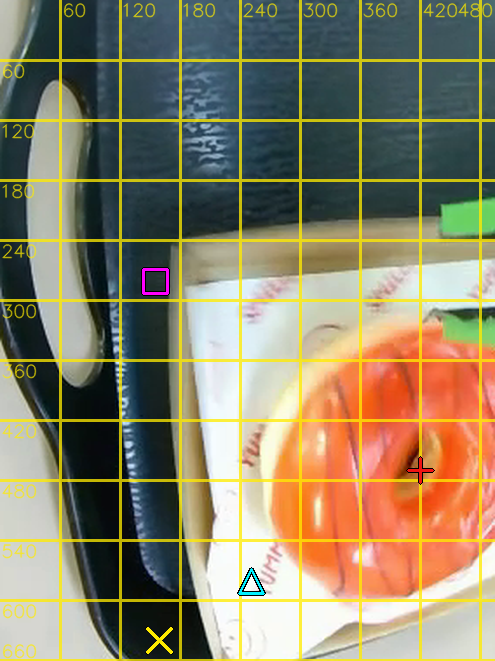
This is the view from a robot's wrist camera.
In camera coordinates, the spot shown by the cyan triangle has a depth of 16 cm.
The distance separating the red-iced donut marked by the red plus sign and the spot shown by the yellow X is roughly 10 cm.
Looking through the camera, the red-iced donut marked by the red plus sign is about 17 cm away.
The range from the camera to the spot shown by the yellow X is 18 cm.
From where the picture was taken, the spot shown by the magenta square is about 19 cm away.
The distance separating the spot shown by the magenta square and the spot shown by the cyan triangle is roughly 9 cm.
